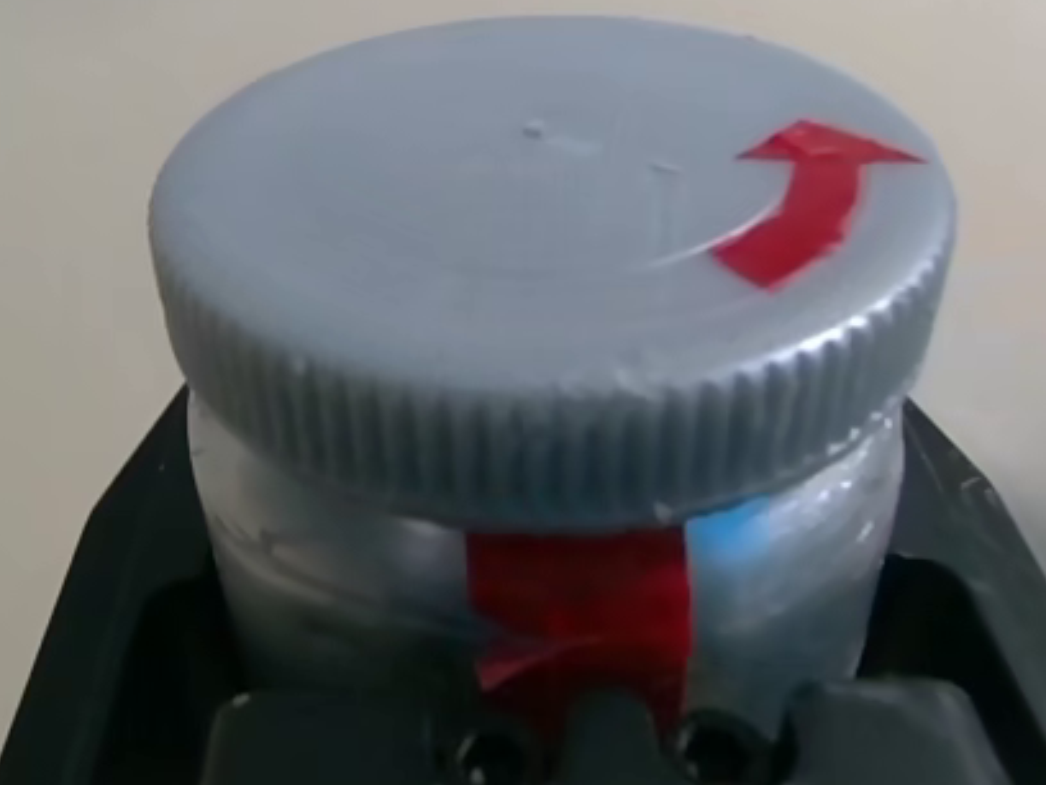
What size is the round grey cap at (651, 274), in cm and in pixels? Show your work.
True span ≈ 5.4 cm
Endpoints: (157, 274), (942, 274)
Span in the image = 942 - 157 = 785 px
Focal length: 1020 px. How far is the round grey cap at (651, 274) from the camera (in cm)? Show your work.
Distance from the camera = focal length × true span / span in the image = 1020 × 5.4 / 785 = 7.0 cm
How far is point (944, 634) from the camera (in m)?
0.080
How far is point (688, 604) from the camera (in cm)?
7.0
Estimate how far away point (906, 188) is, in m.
0.074
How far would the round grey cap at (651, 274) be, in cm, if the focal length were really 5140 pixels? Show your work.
Distance from the camera = focal length × true span / span in the image = 5140 × 5.4 / 785 = 35.4 cm
